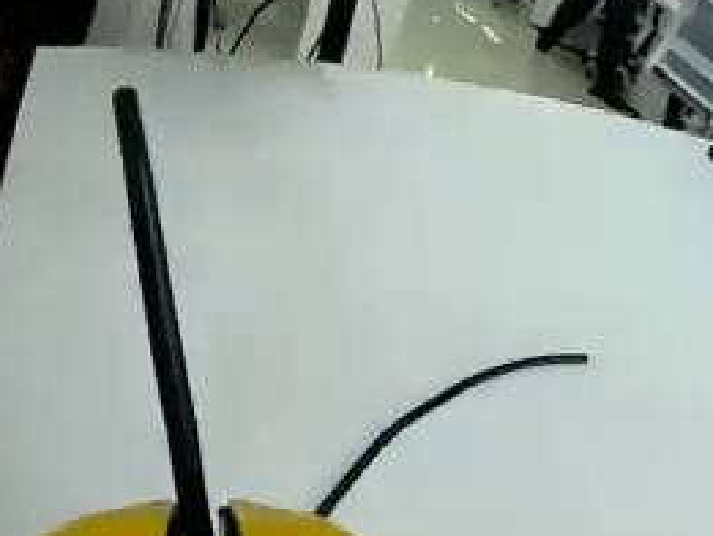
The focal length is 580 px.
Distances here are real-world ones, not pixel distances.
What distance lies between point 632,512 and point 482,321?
166 mm

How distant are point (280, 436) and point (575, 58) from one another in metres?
4.08

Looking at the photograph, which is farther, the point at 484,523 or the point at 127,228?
the point at 127,228

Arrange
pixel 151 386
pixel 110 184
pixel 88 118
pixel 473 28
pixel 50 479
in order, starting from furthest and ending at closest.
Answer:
pixel 473 28, pixel 88 118, pixel 110 184, pixel 151 386, pixel 50 479

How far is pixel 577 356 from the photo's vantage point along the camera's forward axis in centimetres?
38.6

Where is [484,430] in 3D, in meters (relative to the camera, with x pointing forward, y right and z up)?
(0.319, 0.077, -0.092)

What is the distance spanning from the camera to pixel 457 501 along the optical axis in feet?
0.92

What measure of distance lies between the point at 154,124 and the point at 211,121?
0.161 ft

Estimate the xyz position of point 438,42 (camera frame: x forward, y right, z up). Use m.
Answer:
(3.031, 0.504, 1.232)

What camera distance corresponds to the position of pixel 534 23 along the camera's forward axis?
380.0 centimetres

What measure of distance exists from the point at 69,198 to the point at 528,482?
33.6 centimetres

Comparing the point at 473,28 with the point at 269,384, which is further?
the point at 473,28

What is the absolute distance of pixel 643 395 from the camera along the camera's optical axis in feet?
1.26

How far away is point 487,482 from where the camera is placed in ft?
0.97

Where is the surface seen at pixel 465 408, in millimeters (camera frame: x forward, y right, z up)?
(326, 66, -81)

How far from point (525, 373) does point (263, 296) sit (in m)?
0.18

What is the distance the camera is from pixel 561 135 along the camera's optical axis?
660 millimetres

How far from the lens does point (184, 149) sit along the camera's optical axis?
16.38 inches

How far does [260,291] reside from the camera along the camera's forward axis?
1.115 ft

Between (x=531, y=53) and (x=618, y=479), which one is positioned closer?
(x=618, y=479)

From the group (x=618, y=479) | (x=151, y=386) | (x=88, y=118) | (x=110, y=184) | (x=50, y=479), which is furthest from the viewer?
(x=88, y=118)

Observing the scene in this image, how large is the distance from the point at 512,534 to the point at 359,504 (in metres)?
0.09

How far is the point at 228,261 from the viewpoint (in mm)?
348
